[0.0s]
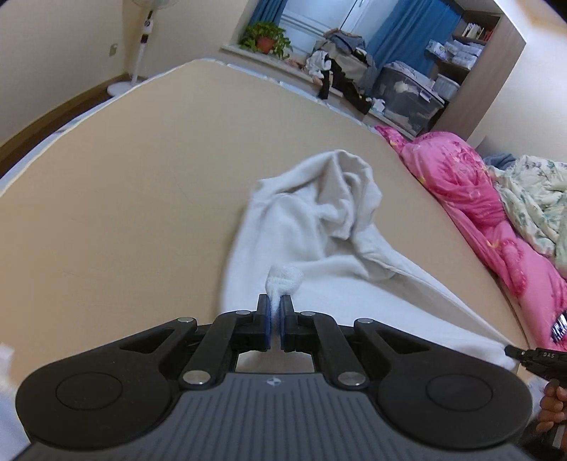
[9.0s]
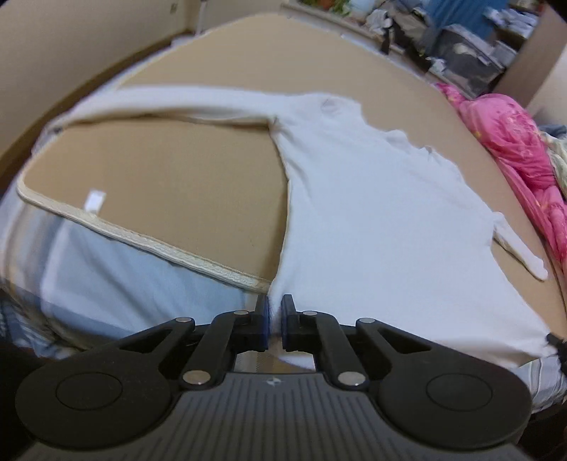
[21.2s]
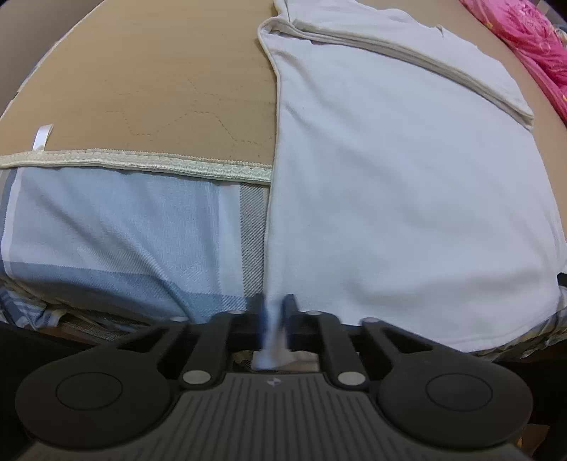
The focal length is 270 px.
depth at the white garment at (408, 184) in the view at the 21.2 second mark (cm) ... 20.0
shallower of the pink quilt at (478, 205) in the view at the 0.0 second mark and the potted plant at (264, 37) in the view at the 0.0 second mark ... pink quilt
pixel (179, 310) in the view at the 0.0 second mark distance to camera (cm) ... 28.0
